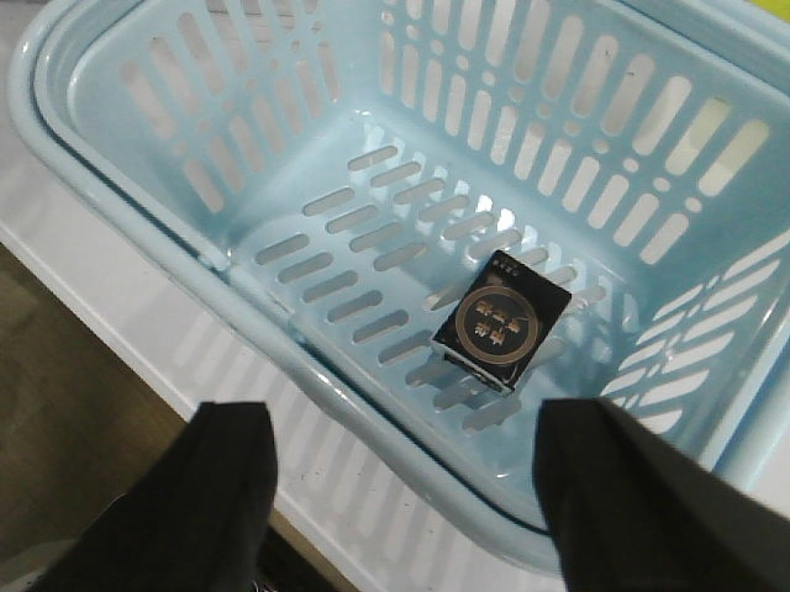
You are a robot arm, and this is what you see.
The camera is 0.380 metres above the table.
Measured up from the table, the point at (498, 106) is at 0.075 metres.
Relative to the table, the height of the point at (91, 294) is 0.000 metres.
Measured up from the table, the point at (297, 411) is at 0.000 metres.
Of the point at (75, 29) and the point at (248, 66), the point at (248, 66) is lower.
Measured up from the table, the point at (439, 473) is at 0.183 metres.
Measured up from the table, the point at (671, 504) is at 0.295 metres.
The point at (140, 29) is 0.167 metres above the table.
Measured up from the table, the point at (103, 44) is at 0.174 metres.
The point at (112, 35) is 0.173 metres above the table.
